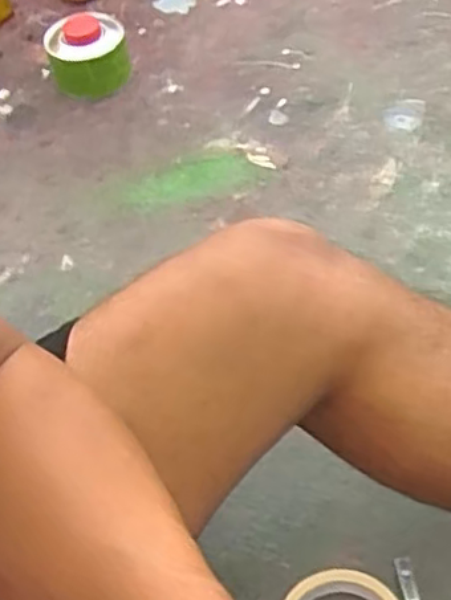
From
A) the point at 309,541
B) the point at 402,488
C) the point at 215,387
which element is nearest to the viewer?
the point at 215,387

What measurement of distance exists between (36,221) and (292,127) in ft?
1.035

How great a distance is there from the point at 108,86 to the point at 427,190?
17.06 inches

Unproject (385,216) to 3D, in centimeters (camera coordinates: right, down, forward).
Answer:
(17.0, -8.9, 82.4)

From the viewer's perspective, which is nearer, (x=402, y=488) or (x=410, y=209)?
(x=402, y=488)

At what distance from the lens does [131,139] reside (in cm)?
94.8

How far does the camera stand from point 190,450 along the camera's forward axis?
0.464 m

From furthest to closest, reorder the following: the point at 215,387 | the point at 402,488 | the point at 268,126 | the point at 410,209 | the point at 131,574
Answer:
1. the point at 268,126
2. the point at 410,209
3. the point at 402,488
4. the point at 215,387
5. the point at 131,574

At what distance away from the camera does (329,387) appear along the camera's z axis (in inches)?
19.34

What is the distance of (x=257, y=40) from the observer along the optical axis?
3.442 ft

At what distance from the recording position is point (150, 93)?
1.004m

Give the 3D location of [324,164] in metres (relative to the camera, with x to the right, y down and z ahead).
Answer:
(0.112, -0.154, 0.878)

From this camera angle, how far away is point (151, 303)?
48.3 centimetres

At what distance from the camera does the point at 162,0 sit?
1122 millimetres

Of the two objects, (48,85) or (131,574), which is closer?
(131,574)

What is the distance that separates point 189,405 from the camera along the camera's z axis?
0.456 meters

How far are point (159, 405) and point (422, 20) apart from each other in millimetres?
768

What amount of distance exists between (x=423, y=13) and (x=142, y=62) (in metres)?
0.382

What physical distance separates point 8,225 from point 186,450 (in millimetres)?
498

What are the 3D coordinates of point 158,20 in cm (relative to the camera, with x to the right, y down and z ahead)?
(-9.3, -39.0, 108.4)

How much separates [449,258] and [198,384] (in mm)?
410

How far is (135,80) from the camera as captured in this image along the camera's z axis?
3.318 feet

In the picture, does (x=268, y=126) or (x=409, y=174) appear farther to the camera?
(x=268, y=126)
